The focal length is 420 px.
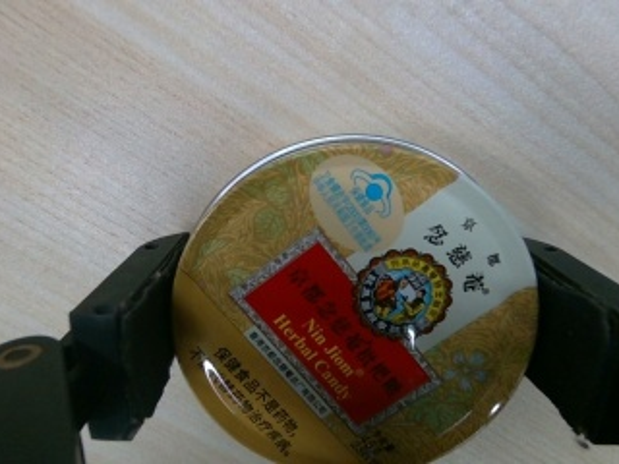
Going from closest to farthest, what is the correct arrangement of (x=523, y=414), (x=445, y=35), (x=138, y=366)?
(x=138, y=366) < (x=445, y=35) < (x=523, y=414)

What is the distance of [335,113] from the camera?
9.3cm

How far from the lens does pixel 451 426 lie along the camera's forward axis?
0.075 metres

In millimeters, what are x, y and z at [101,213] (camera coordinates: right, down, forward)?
(-50, -4, 100)

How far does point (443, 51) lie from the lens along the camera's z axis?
8.9 cm

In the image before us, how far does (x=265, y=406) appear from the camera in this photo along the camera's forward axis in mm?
74

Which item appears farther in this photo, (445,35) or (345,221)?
(445,35)

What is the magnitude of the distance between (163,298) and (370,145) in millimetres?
44

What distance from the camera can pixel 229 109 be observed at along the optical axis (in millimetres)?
93

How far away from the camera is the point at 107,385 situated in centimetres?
6.3

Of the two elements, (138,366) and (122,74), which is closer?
(138,366)

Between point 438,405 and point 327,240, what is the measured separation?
0.036 metres

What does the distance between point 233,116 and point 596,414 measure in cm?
8.6

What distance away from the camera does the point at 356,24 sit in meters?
0.088

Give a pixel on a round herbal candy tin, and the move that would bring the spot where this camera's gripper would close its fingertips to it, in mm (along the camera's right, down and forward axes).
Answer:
(356, 306), offset (0, 6, -43)

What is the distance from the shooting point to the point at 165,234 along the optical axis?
0.101m

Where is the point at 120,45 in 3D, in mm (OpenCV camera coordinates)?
(-41, -40, 90)
